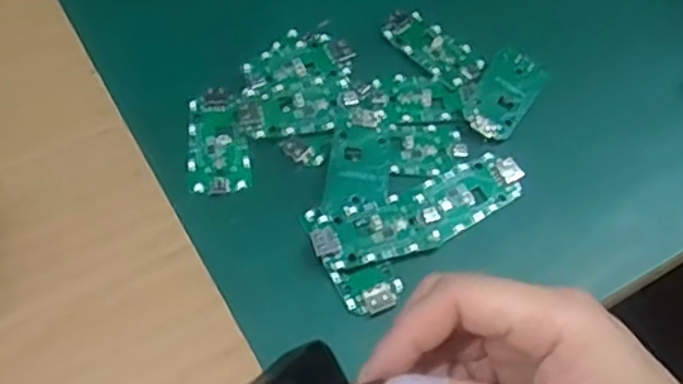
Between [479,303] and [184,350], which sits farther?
[184,350]

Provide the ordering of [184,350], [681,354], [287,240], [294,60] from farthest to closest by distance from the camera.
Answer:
[681,354], [294,60], [287,240], [184,350]

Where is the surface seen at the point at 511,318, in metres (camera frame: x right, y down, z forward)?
(0.054, 0.041, 0.226)

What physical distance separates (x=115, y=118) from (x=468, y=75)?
0.642 feet

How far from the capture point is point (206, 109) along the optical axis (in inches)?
14.92

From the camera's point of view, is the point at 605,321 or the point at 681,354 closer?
the point at 605,321

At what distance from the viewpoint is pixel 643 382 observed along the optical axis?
0.219 meters

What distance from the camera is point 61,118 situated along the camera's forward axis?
369 millimetres

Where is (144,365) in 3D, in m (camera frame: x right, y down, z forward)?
(-0.088, 0.078, 0.315)

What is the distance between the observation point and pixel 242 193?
357 mm

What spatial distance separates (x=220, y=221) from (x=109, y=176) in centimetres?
6.2

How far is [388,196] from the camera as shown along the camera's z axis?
1.169 feet

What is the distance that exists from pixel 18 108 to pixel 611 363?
1.016 feet

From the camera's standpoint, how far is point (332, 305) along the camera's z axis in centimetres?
33.3

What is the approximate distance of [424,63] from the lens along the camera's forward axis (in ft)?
1.332

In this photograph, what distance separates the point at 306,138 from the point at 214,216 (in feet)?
0.209

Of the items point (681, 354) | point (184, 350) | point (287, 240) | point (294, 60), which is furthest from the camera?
point (681, 354)

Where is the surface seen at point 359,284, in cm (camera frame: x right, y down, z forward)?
(0.9, 4.4, 33.7)

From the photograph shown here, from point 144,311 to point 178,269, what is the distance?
2.5 centimetres

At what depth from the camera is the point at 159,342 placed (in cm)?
32.0

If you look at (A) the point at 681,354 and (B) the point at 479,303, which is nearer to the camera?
(B) the point at 479,303

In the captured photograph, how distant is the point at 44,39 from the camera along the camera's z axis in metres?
0.392

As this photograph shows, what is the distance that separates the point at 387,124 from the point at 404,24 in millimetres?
77
